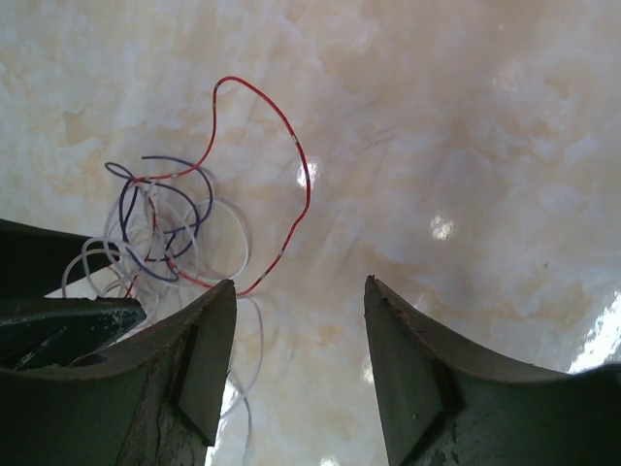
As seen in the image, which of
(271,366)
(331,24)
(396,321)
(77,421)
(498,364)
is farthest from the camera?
(271,366)

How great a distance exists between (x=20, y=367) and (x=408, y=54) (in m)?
0.23

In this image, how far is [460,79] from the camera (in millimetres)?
173

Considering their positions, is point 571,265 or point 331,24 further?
point 331,24

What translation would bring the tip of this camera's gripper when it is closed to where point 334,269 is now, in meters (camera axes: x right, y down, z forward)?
(0.016, -0.002, 0.055)

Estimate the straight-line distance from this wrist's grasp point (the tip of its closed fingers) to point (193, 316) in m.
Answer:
0.06

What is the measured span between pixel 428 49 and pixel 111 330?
20.5cm

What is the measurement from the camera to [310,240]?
211mm

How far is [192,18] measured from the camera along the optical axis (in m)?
0.24

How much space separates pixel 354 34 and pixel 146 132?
159 mm

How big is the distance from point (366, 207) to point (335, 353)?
0.264ft

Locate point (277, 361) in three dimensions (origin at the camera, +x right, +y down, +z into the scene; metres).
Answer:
(-0.020, 0.073, 0.223)

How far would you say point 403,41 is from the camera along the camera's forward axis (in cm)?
18.4

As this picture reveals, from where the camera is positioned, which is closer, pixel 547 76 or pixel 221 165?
pixel 547 76

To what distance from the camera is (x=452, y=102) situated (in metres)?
0.17

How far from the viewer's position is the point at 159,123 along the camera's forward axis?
0.26 m

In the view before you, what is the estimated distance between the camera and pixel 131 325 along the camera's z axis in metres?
0.19

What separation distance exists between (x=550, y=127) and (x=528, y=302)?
75 mm

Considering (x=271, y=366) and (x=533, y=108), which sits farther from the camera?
(x=271, y=366)

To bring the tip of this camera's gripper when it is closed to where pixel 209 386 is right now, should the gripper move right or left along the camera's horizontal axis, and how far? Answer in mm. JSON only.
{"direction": "left", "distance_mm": 25}

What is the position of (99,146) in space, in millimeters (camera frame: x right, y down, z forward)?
(-162, -69, 289)

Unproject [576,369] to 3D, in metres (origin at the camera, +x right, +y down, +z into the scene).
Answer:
(0.111, 0.055, 0.156)

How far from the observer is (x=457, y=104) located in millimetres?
174

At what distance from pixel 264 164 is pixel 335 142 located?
0.05 metres

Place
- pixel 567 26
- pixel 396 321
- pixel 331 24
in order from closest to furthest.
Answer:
pixel 396 321
pixel 567 26
pixel 331 24

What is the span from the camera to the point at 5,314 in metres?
0.15

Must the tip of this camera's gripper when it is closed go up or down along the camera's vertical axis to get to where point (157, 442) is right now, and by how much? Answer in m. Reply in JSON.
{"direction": "down", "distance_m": 0.018}
